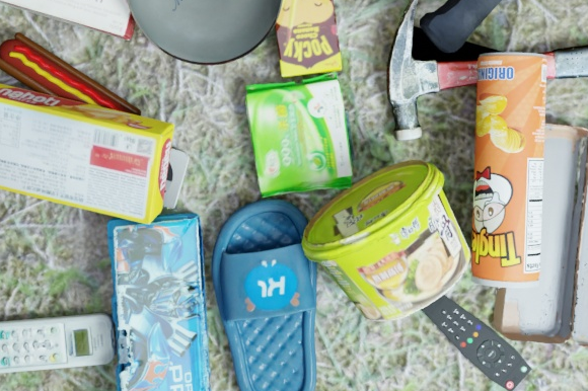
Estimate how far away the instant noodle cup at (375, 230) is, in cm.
86.2
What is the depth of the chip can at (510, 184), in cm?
85.9
